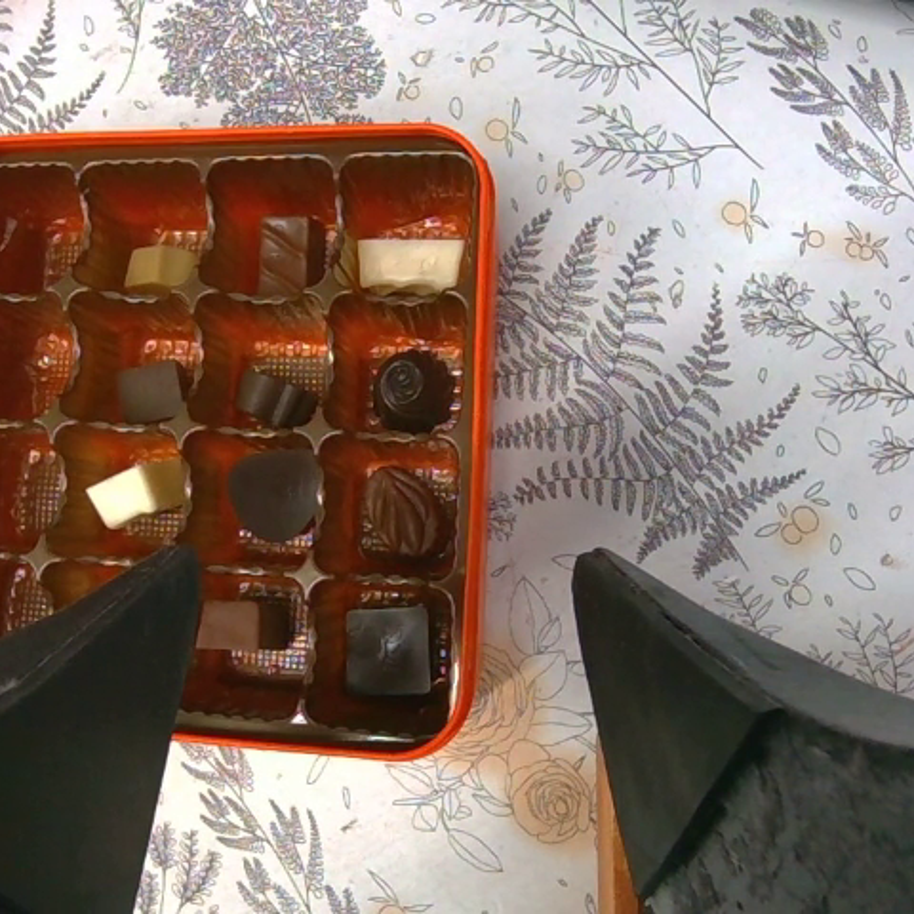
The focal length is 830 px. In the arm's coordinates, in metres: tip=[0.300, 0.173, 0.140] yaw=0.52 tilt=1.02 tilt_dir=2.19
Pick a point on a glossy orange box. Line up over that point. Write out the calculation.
Glossy orange box: at (29, 324)
Where the gripper would land: (437, 574)
Gap right in the image ≈ -0.148 m
Gap up in the image ≈ 0.089 m
Image right, in the arm's axes = (cos(yaw), sin(yaw)) = (cos(0.52), sin(0.52)) = (0.868, 0.497)
Image up, in the arm's axes = (-sin(yaw), cos(yaw)) = (-0.497, 0.868)
Move = gap right × image right + gap up × image up = -0.148 × (0.868, 0.497) + 0.089 × (-0.497, 0.868) = (-0.173, 0.004) m
Target = tip + move = (0.300, 0.173) + (-0.173, 0.004) = (0.127, 0.177) m
Length of the move = √((-0.173)² + 0.004²) = 0.173 m
Already lined up (within 0.02 m)? 0.173 ≥ 0.02, so no
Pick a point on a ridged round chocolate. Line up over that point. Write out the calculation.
Ridged round chocolate: at (406, 513)
Where the gripper would land: (437, 574)
Gap right in the image ≈ -0.014 m
Gap up in the image ≈ 0.020 m
Image right, in the arm's axes = (cos(yaw), sin(yaw)) = (cos(0.52), sin(0.52)) = (0.868, 0.497)
Image up, in the arm's axes = (-sin(yaw), cos(yaw)) = (-0.497, 0.868)
Move = gap right × image right + gap up × image up = -0.014 × (0.868, 0.497) + 0.020 × (-0.497, 0.868) = (-0.022, 0.010) m
Target = tip + move = (0.300, 0.173) + (-0.022, 0.010) = (0.278, 0.183) m
Length of the move = √((-0.022)² + 0.010²) = 0.024 m
Already lined up (within 0.02 m)? 0.024 ≥ 0.02, so no
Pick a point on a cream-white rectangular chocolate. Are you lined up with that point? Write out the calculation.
Cream-white rectangular chocolate: at (141, 490)
Where the gripper would land: (437, 574)
Gap right in the image ≈ -0.096 m
Gap up in the image ≈ 0.027 m
Image right, in the arm's axes = (cos(yaw), sin(yaw)) = (cos(0.52), sin(0.52)) = (0.868, 0.497)
Image up, in the arm's axes = (-sin(yaw), cos(yaw)) = (-0.497, 0.868)
Move = gap right × image right + gap up × image up = -0.096 × (0.868, 0.497) + 0.027 × (-0.497, 0.868) = (-0.097, -0.024) m
Target = tip + move = (0.300, 0.173) + (-0.097, -0.024) = (0.203, 0.149) m
Length of the move = √((-0.097)² + (-0.024)²) = 0.100 m
Lined up (within 0.02 m)? 0.100 ≥ 0.02, so no
